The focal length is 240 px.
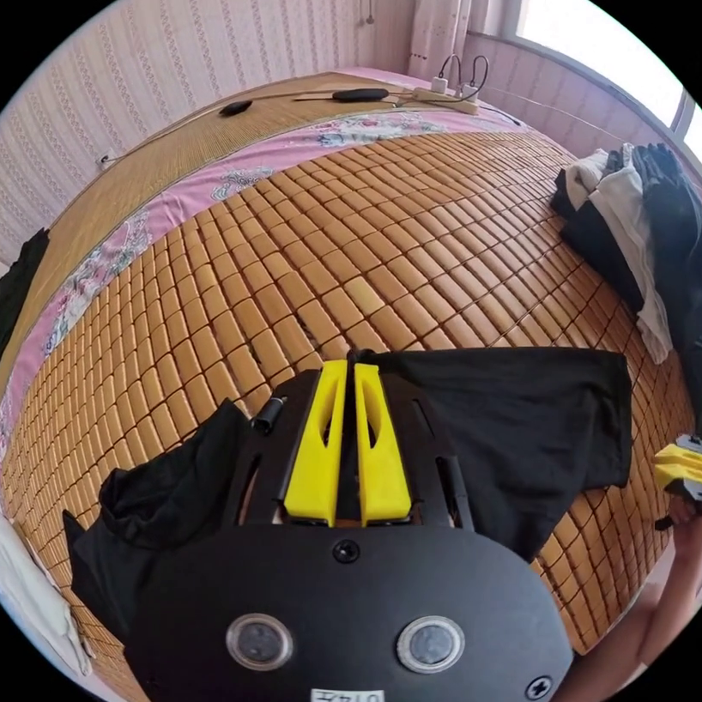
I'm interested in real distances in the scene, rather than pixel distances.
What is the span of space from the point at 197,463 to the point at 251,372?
0.318 ft

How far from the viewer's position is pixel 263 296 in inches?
9.43

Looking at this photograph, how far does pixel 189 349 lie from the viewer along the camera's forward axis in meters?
0.222

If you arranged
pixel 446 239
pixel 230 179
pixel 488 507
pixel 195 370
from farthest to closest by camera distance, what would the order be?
pixel 230 179 > pixel 446 239 > pixel 195 370 > pixel 488 507

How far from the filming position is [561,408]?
18.2cm

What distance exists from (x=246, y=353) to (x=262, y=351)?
16mm

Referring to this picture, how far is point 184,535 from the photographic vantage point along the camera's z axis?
15.3 cm

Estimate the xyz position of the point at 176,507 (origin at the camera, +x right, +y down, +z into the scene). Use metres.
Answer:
(-0.164, 0.143, 0.161)

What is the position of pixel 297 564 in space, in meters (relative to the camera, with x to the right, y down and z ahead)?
(-0.012, 0.048, 0.041)

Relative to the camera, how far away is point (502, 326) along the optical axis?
220 millimetres

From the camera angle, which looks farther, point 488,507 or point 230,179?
point 230,179

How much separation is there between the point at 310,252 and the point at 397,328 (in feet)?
0.431

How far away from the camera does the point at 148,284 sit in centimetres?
26.3

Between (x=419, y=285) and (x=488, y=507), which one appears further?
(x=419, y=285)

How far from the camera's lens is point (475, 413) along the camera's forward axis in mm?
187

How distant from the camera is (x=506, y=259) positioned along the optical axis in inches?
9.92

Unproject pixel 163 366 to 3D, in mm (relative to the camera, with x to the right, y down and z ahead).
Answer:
(-203, 15, 217)

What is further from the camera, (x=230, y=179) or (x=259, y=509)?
(x=230, y=179)

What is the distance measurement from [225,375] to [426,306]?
204 millimetres

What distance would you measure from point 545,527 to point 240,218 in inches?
19.76

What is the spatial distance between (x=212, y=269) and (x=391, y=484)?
30.5cm

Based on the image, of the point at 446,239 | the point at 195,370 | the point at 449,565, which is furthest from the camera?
the point at 446,239

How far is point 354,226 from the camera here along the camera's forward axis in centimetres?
27.2
